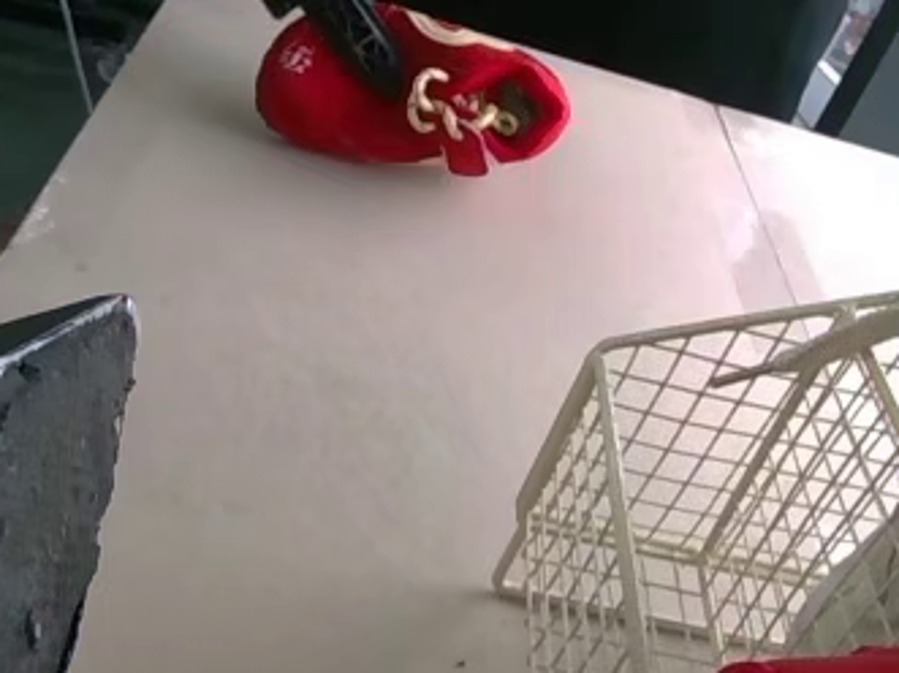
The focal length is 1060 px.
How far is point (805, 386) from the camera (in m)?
0.289
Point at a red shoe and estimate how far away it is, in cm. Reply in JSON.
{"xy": [479, 99], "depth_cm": 52.6}
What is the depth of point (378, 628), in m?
0.335
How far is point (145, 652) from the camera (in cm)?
30.7
